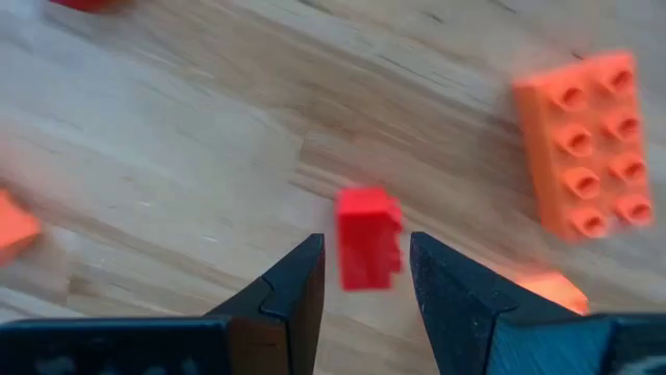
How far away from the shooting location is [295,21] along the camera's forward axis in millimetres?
134

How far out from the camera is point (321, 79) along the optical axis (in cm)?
13.9

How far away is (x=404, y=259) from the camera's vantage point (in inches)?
6.19

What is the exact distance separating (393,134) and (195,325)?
0.12 meters

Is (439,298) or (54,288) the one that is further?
(54,288)

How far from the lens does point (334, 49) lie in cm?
13.6

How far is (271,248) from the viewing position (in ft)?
0.52

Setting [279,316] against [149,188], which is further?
[149,188]

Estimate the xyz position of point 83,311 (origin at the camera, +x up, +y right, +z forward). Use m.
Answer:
(-0.064, -0.133, 0.173)

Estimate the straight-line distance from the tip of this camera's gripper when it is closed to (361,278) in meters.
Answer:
0.02

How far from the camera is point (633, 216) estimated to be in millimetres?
126

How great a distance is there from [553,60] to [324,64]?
91 millimetres

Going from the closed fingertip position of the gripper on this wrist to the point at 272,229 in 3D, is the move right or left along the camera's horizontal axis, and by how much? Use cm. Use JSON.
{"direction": "left", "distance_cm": 4.2}

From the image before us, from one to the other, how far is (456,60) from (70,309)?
0.22 metres

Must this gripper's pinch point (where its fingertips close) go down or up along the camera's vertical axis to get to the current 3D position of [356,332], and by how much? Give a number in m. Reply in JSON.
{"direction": "down", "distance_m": 0.053}

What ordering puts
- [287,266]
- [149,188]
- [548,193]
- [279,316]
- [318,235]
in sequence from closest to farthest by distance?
[279,316], [287,266], [318,235], [548,193], [149,188]

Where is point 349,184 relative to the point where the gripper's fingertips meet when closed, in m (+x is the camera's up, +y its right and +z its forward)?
(0.020, -0.006, 0.041)

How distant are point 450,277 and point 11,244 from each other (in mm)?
189

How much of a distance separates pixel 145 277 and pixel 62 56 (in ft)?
0.34

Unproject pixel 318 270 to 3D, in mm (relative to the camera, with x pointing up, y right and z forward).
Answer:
(-21, -5, 87)

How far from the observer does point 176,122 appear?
0.15 meters

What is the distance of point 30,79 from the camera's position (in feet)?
0.48

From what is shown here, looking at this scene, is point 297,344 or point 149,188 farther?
point 149,188

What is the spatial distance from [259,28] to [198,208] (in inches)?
3.28

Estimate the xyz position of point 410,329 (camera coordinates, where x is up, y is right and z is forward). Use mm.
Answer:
(-69, 35, 167)

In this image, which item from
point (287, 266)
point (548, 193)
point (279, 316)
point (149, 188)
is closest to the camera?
point (279, 316)

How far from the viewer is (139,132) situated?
14.9 cm
